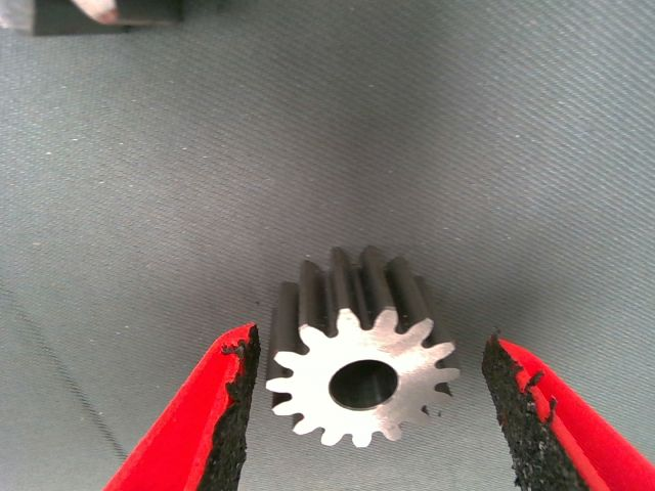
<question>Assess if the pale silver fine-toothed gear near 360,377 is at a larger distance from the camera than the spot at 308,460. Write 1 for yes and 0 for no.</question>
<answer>0</answer>
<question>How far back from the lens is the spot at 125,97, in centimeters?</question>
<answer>Roughly 7.8 centimeters.</answer>
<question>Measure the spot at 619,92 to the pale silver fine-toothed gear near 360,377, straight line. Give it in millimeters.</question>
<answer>86 millimeters</answer>
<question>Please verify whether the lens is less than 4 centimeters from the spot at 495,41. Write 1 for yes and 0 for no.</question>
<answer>0</answer>
